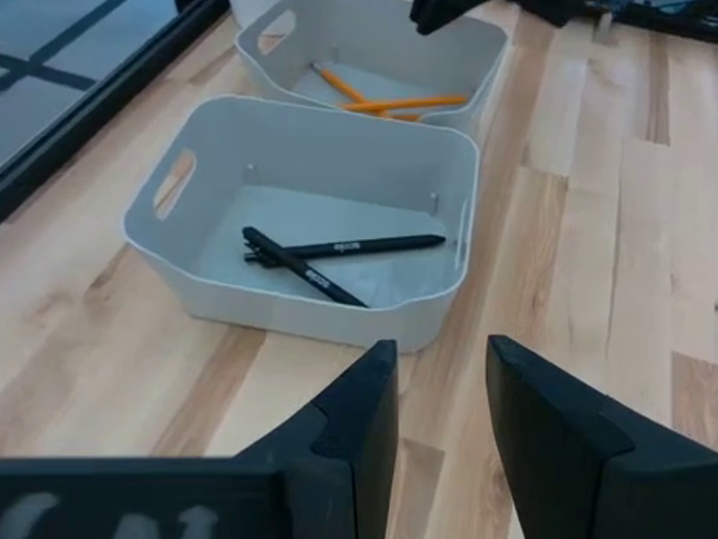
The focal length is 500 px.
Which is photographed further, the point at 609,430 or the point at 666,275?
the point at 666,275

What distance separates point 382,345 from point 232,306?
22.8 centimetres

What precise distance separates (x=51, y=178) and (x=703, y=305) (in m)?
0.513

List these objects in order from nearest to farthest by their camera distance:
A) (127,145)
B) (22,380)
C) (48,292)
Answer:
(22,380) < (48,292) < (127,145)

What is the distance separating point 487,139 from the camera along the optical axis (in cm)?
45.1

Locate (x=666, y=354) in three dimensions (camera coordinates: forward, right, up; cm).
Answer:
(32.5, 21.0, -5.8)

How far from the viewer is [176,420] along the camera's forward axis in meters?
0.301

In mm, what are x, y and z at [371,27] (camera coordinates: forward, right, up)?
(467, 12, 226)

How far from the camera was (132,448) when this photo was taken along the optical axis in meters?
0.293

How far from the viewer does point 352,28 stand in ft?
1.554

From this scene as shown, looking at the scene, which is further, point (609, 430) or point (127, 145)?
point (127, 145)

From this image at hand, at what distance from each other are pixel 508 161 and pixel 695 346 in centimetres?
20.9

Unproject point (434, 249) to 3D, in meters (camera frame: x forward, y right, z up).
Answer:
(0.373, 0.057, 0.015)

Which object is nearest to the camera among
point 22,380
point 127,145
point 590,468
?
point 590,468

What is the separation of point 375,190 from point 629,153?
0.246m

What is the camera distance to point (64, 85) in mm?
1831

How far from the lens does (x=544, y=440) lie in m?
0.073

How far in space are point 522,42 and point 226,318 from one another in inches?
17.69

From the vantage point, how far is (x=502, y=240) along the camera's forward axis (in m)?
0.383

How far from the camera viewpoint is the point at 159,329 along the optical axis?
13.28 inches

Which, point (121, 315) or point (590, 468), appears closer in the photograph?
point (590, 468)

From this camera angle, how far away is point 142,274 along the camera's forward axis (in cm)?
36.4

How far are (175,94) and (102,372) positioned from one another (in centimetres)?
28.2
